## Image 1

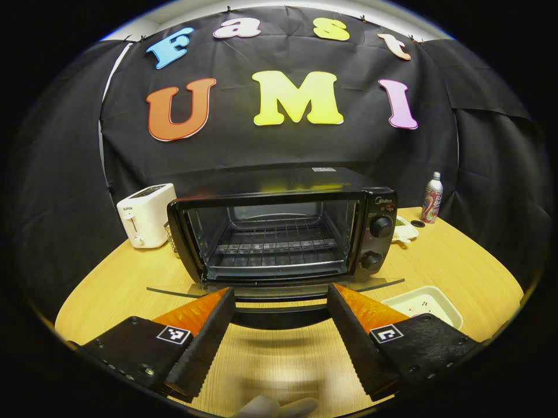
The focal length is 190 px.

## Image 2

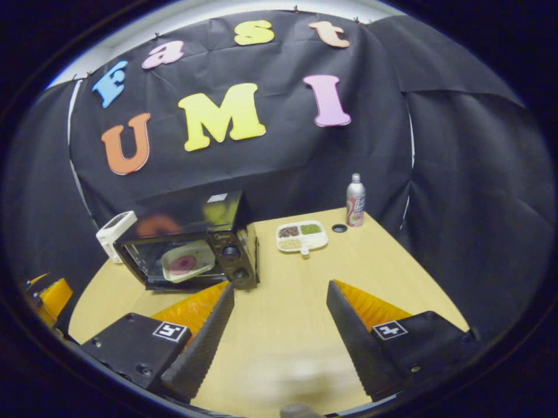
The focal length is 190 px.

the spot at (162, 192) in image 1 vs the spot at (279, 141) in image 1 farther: the spot at (279, 141) in image 1
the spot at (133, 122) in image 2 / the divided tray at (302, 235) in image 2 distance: 87.9 centimetres
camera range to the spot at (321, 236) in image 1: 35.8 centimetres
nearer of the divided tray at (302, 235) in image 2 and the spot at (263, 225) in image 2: the divided tray at (302, 235) in image 2
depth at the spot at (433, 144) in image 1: 58.0 centimetres
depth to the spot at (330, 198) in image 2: 79.6 centimetres
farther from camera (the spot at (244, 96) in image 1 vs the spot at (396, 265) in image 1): the spot at (244, 96) in image 1
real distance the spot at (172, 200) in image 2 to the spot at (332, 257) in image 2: 67.7 centimetres
